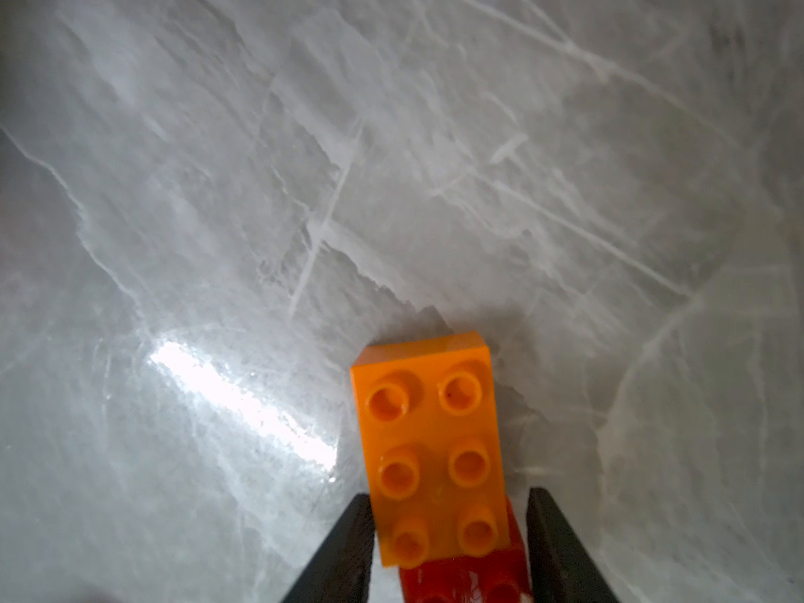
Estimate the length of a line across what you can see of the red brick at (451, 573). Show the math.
True size ≈ 3.1 cm
Opposite edges: (400, 582), (526, 561)
Size in pixels = √((526 - 400)² + (582 - 561)²) = 128 px
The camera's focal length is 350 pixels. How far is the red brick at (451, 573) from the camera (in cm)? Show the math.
Depth = focal length · true size / size in pixels = 350 · 3.1 / 128 = 8.5 cm
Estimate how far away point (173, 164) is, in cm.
9.0
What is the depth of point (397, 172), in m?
0.092
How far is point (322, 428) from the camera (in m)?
0.100
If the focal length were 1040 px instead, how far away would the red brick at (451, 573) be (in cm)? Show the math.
Depth = focal length · true size / size in pixels = 1040 · 3.1 / 128 = 25.2 cm
